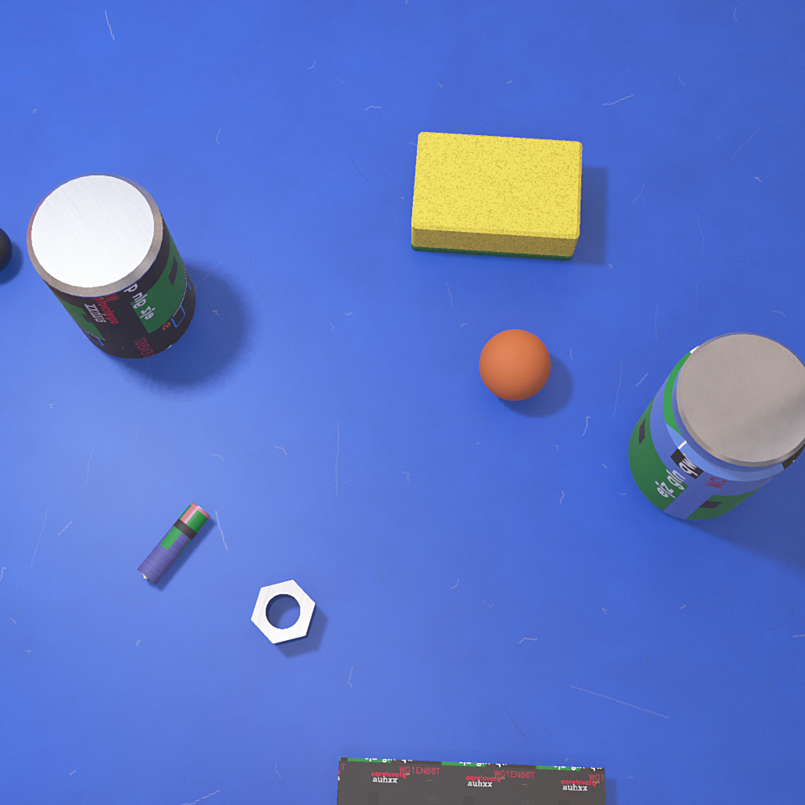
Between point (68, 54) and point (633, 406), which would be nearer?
point (633, 406)

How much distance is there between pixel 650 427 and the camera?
2.078ft

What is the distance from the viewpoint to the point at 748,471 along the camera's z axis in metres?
0.584

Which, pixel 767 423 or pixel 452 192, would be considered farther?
pixel 452 192

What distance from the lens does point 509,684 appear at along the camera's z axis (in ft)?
2.189

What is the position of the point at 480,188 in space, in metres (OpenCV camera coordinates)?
(0.048, -0.131, 0.719)

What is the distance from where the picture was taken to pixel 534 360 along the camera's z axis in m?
0.681

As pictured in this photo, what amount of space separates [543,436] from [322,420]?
135 mm

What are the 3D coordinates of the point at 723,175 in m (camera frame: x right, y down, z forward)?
(0.208, -0.148, 0.760)

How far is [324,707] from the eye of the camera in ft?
2.179

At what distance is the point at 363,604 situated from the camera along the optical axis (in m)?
0.681

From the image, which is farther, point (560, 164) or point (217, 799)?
point (560, 164)

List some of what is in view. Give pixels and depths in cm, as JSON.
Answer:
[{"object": "nut", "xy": [270, 599], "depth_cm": 66.5}, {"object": "battery", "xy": [173, 543], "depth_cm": 67.8}]

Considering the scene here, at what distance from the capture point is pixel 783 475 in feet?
2.302

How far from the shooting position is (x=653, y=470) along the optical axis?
651mm

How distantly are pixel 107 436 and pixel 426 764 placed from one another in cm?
27.1

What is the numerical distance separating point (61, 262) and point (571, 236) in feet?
0.978

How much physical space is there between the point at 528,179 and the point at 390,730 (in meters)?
0.338
